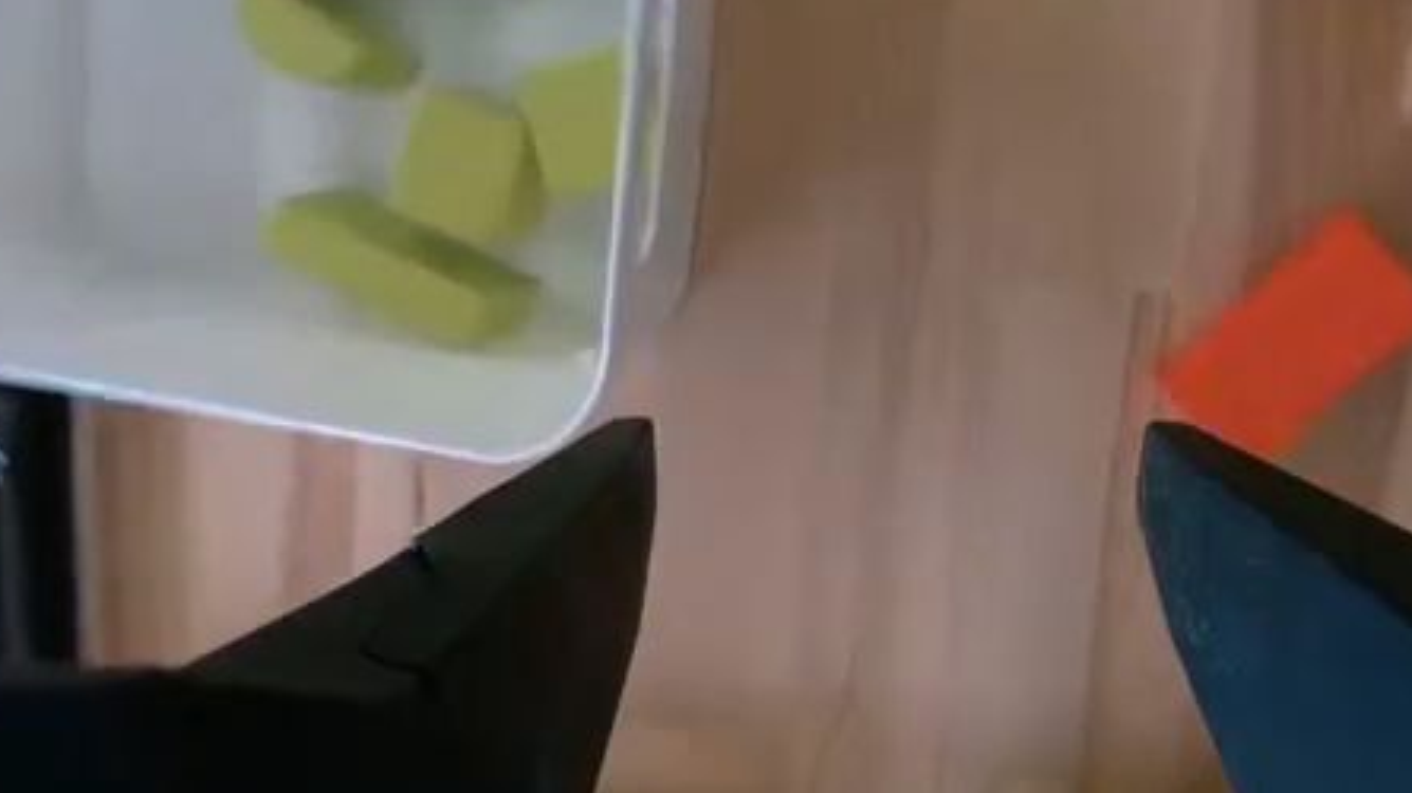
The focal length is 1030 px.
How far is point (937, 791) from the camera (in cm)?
28.5
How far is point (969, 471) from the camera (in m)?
0.271
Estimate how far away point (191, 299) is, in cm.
28.5
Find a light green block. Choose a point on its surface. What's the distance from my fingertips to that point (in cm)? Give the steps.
Where the fingertips would meet: at (917, 474), depth ≈ 11.0 cm
Light green block: at (410, 274), depth ≈ 24.7 cm
Forward = object depth - fingertip depth = 24.7 - 11.0 = 13.7 cm
Right of the fingertips ≈ -10.9 cm
Down from the fingertips ≈ -2.4 cm
Straight-line distance = sqrt(forward^2 + right^2 + down^2) = sqrt(13.7^2 + (-10.9)^2 + (-2.4)^2) = 17.7 cm
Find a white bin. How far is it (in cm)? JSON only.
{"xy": [30, 233], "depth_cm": 28.4}
